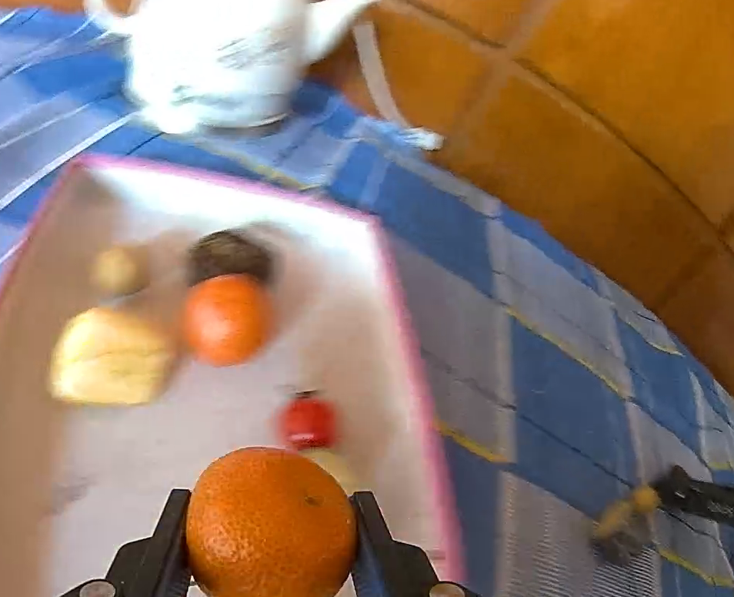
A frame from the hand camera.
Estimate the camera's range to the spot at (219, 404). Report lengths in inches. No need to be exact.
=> About 8 inches.
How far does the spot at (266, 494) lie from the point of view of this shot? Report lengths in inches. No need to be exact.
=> Estimated at 3 inches.
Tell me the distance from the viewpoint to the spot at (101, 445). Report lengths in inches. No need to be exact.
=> Its depth is about 6 inches.
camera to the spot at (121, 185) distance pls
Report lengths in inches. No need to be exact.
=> It's 10 inches away.
